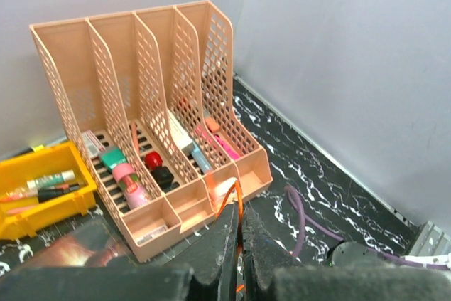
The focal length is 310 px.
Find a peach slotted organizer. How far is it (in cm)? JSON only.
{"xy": [133, 70], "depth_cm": 61.9}
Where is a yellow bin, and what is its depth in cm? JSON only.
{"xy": [5, 176], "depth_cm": 54.3}
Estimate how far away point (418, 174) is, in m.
0.734
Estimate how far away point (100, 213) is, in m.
0.594
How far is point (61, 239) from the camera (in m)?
0.532
